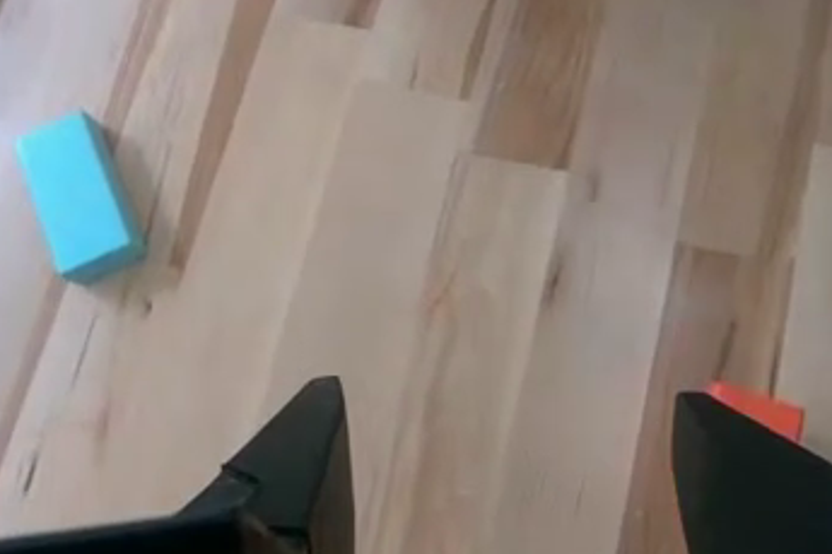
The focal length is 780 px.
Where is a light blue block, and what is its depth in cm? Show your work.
Position in the image: (95, 239)
Edge pixels: (48, 123), (107, 274)
Apparent size = sqrt((107 - 48)**2 + (274 - 123)**2) = 162 px
Actual size ~ 6.3 cm
Depth = focal length * actual size / apparent size = 780 * 6.3 / 162 = 30.3 cm
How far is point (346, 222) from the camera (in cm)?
29.2
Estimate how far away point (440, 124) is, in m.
0.299
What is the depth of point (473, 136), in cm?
29.7
